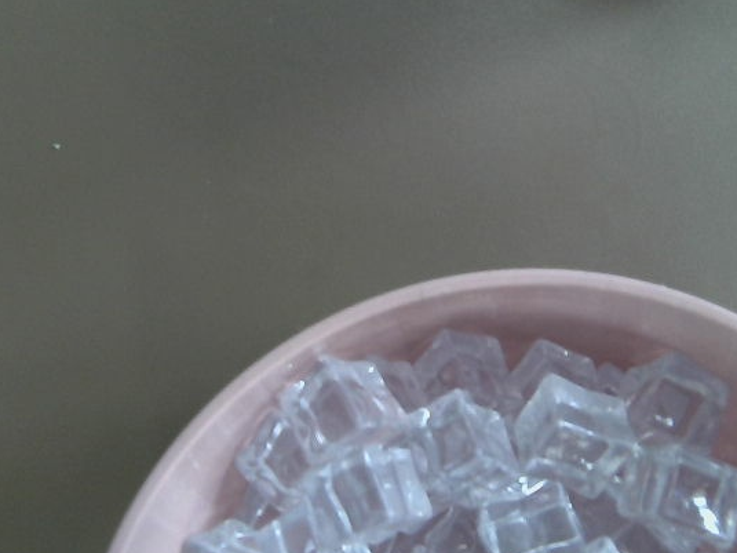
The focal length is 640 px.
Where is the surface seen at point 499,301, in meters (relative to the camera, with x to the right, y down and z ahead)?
(0.033, 0.006, 0.159)

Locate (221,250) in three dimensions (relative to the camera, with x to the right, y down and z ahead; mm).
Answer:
(-55, -10, 240)

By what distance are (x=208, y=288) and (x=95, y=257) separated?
1.73 inches

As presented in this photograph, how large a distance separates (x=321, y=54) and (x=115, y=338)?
13.2 cm

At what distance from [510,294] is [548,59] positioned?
0.426 ft

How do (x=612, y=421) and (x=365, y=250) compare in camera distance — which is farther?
(x=365, y=250)

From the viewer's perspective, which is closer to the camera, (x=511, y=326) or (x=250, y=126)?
(x=511, y=326)

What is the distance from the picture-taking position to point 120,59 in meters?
0.244

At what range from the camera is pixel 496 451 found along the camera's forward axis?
0.168 m

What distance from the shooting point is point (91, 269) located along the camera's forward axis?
0.793 feet

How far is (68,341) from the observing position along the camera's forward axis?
0.791 ft

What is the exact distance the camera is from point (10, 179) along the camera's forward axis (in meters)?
0.244

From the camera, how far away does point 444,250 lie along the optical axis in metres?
0.237

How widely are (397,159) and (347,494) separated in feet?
0.414

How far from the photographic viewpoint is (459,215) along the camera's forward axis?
238 mm

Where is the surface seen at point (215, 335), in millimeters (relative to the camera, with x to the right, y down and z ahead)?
(-57, 22, 239)

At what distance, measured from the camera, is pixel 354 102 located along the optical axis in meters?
0.241

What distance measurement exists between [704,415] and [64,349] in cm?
21.6

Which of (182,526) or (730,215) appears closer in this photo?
(182,526)

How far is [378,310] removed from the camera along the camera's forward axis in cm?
13.8

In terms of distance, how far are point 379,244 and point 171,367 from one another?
9.0cm
